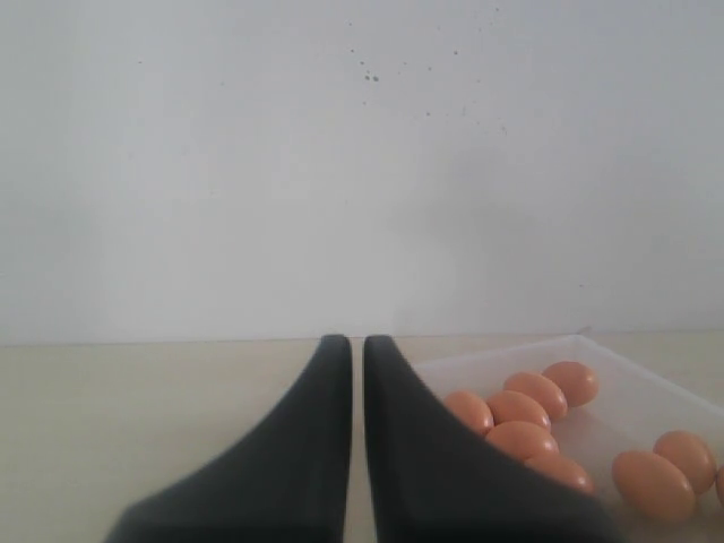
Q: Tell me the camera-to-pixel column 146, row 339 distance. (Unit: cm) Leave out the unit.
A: 70.5
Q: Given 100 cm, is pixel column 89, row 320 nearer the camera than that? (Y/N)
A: Y.
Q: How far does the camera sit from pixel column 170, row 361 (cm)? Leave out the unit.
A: 64.9
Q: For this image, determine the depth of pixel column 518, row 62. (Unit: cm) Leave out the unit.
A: 59.7
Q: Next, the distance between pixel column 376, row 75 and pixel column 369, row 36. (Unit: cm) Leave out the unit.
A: 3.9
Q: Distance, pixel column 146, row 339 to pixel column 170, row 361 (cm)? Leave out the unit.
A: 7.5
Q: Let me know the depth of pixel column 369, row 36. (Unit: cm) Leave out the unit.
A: 58.0
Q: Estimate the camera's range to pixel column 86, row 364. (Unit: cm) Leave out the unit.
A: 64.3
